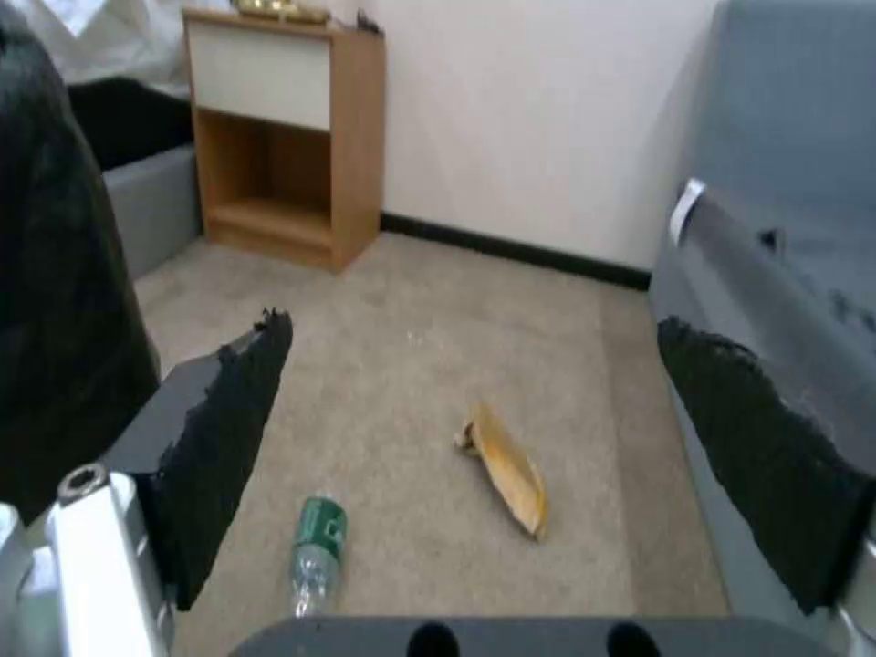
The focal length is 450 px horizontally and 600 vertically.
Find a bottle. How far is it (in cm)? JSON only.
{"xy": [320, 535], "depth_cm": 50.5}
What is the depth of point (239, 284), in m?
1.061
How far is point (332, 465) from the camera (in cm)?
66.7
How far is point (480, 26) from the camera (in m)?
1.186
